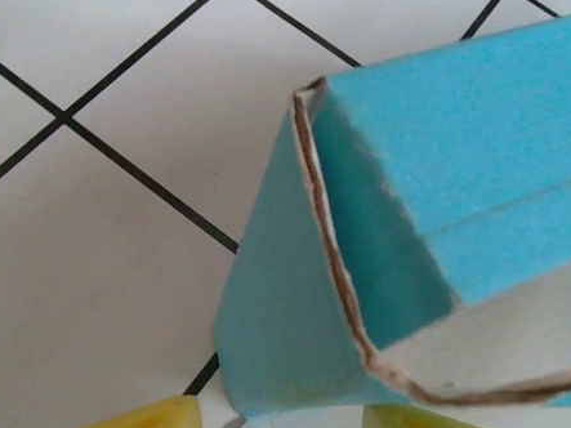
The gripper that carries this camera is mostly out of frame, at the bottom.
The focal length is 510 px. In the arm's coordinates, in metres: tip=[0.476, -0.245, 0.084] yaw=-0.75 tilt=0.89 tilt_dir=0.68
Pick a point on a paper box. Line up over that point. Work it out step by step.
Paper box: pixel (435, 183)
Spot straight below the gripper: (281, 423)
Gap right in the image ~ 0.006 m
Gap up in the image ~ 0.019 m
Image right, in the arm's axes = (cos(yaw), sin(yaw)) = (cos(-0.75), sin(-0.75)) = (0.732, -0.682)
Image up, in the arm's axes = (-sin(yaw), cos(yaw)) = (0.682, 0.732)
Move = gap right * image right + gap up * image up = 0.006 * (0.732, -0.682) + 0.019 * (0.682, 0.732) = (0.017, 0.010) m
Goal = tip + move = (0.476, -0.245) + (0.017, 0.010) = (0.493, -0.235) m
Distance to move = sqrt(0.017**2 + 0.010**2) = 0.01972 m
Lined up before moving (within 0.02 m)? 0.01972 < 0.02, so yes
